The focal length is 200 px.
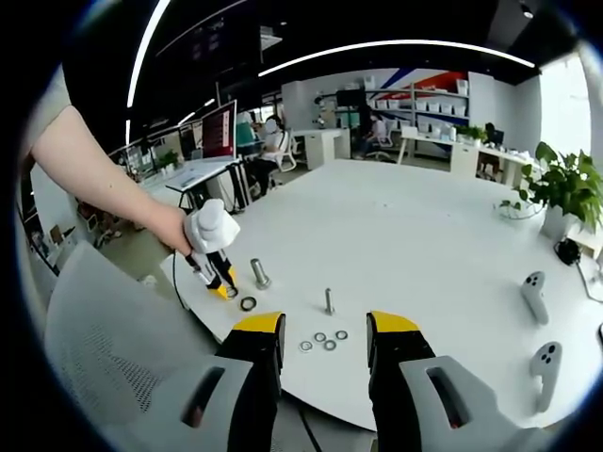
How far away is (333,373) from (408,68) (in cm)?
676.2

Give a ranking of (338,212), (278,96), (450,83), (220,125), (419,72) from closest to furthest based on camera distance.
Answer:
(338,212), (220,125), (450,83), (419,72), (278,96)

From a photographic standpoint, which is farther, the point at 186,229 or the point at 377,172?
the point at 377,172

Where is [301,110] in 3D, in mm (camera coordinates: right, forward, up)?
(-501, 5577, 3703)

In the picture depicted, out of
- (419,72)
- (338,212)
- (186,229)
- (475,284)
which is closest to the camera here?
(186,229)

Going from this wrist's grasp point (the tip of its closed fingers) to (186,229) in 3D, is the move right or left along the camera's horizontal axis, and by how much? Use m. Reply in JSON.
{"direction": "left", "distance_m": 0.213}

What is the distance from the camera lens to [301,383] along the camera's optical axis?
0.211 m

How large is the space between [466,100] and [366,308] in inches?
245.46

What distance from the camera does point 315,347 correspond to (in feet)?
0.860

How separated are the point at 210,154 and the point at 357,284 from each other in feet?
2.918

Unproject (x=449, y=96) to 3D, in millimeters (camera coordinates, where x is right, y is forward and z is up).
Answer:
(3670, 3727, 3624)

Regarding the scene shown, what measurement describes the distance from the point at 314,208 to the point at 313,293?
0.364 meters

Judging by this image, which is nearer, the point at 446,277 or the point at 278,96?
the point at 446,277

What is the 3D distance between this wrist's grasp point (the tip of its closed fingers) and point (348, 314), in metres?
0.209

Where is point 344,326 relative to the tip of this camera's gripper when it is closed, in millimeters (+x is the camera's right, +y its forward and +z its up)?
(32, 164, -105)

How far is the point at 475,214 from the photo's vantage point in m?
0.538

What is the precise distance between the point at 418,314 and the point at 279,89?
705.3 cm

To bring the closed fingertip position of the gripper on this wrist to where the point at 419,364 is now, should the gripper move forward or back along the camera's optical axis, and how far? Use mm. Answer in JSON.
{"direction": "back", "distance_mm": 73}

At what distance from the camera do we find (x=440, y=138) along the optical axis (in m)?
2.604

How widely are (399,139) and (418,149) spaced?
2.058ft

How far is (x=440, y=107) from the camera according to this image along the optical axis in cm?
405.6

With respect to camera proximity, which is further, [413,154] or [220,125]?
[413,154]

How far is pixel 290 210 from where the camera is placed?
0.680 m

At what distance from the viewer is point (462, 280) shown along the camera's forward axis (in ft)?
1.068

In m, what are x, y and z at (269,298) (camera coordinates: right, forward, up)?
(-0.092, 0.358, -0.137)

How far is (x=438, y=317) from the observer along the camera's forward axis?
27.0 cm

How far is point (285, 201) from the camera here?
74.8 centimetres
